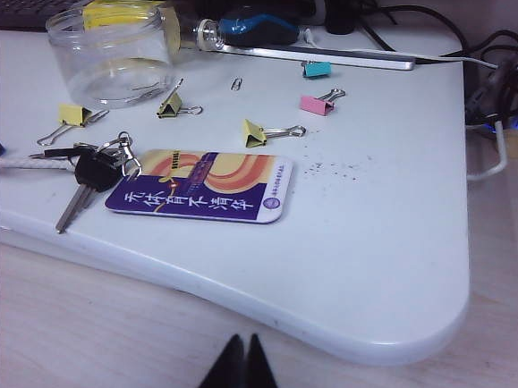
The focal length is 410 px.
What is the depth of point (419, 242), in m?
0.22
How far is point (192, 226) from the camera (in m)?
0.24
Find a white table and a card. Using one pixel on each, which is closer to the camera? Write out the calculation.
White table: at (379, 237), depth ≈ 22.7 cm
Card: at (199, 198), depth ≈ 25.3 cm
Compare the depths: 22.7 < 25.3
Closer to the camera: white table
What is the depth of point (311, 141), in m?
0.31
